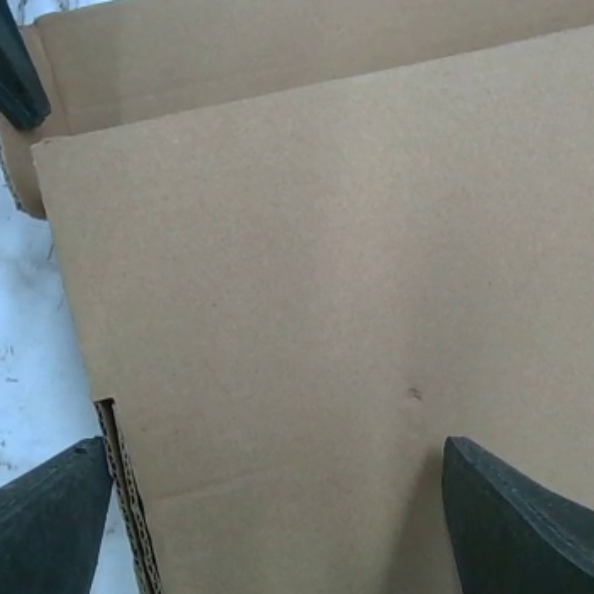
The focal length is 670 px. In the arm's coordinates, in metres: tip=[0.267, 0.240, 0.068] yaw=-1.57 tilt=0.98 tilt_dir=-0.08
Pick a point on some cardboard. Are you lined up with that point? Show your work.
Cardboard: at (210, 43)
Going straight down, the gripper lands at: (273, 455)
Gap right in the image ≈ -0.016 m
Gap up in the image ≈ 0.123 m
Image right, in the arm's axes = (cos(yaw), sin(yaw)) = (cos(-1.57), sin(-1.57)) = (0.001, -1.000)
Image up, in the arm's axes = (-sin(yaw), cos(yaw)) = (1.000, 0.001)
Move = gap right × image right + gap up × image up = -0.016 × (0.001, -1.000) + 0.123 × (1.000, 0.001) = (0.123, 0.016) m
Goal = tip + move = (0.267, 0.240) + (0.123, 0.016) = (0.390, 0.256) m
Length of the move = √(0.123² + 0.016²) = 0.124 m
Lined up (within 0.02 m)? 0.124 ≥ 0.02, so no
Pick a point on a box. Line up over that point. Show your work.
Box: at (552, 246)
Going straight down, the gripper lands at: (273, 455)
Gap right in the image ≈ 0.064 m
Gap up in the image ≈ 0.047 m
Image right, in the arm's axes = (cos(yaw), sin(yaw)) = (cos(-1.57), sin(-1.57)) = (0.001, -1.000)
Image up, in the arm's axes = (-sin(yaw), cos(yaw)) = (1.000, 0.001)
Move = gap right × image right + gap up × image up = 0.064 × (0.001, -1.000) + 0.047 × (1.000, 0.001) = (0.047, -0.064) m
Goal = tip + move = (0.267, 0.240) + (0.047, -0.064) = (0.314, 0.176) m
Length of the move = √(0.047² + (-0.064)²) = 0.079 m
Lined up to begin with (within 0.02 m)? 0.079 ≥ 0.02, so no
